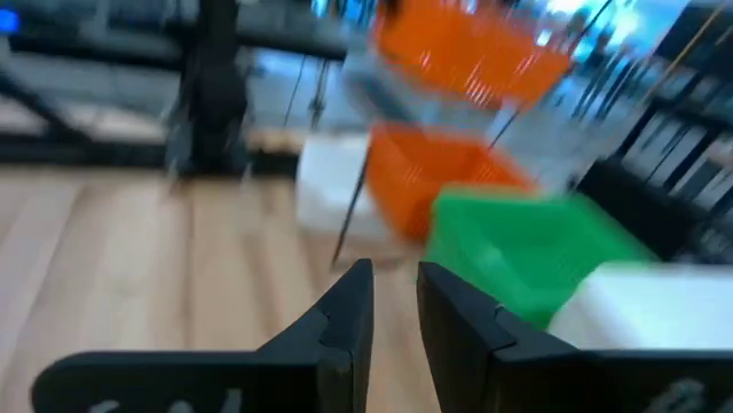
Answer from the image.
[request] Quick one: depth of point x=401, y=197? A rough figure will do. Tell me briefly.
[reply] Maybe 317mm.
[request] Judge whether point x=206, y=330 lies more than 900mm away from the camera. (Y/N)
[reply] N
[request] Work out how far point x=60, y=236 is from the camera's viewpoint. A rough figure will do. Tell me briefly.
[reply] Around 415mm.
[request] Find which of point x=377, y=371 and point x=336, y=186 lies farther from the camera. Answer in a sentence.
[reply] The more distant is point x=336, y=186.
[request] Estimate, in the real 3D scene, the distance from point x=42, y=179 to point x=401, y=197. A rough figure will do. Answer in a sentence.
[reply] It's about 474mm.
[request] Point x=99, y=252: more than 190mm from the lens or not? (Y/N)
[reply] Y
[request] Find the depth of point x=42, y=179. A rough figure will do. Tell me briefly.
[reply] Somewhere near 475mm.
